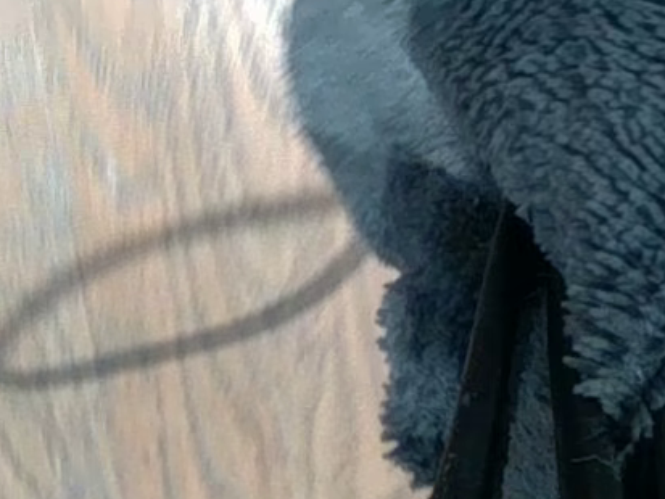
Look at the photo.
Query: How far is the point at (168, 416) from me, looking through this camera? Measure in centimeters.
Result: 29.2 cm
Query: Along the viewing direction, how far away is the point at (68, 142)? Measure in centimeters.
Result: 26.9 cm
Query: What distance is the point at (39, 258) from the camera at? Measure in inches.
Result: 11.1 in
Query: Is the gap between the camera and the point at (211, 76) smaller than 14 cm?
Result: No
